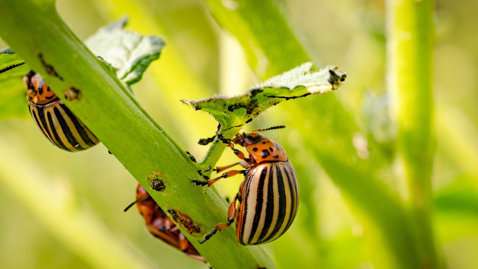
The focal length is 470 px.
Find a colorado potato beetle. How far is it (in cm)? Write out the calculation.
Position in the image: (259, 190)
Edge pixels: (259, 129), (259, 243)
Span in pixels = 243 - 129 = 114 px
Actual span ~ 1.1 cm
Depth = focal length * actual span / span in pixels = 470 * 1.1 / 114 = 4.5 cm
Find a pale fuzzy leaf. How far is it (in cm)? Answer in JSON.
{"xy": [125, 50], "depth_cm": 4.3}
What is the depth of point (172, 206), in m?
0.034
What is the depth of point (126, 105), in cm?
3.3
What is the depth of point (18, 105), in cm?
4.7
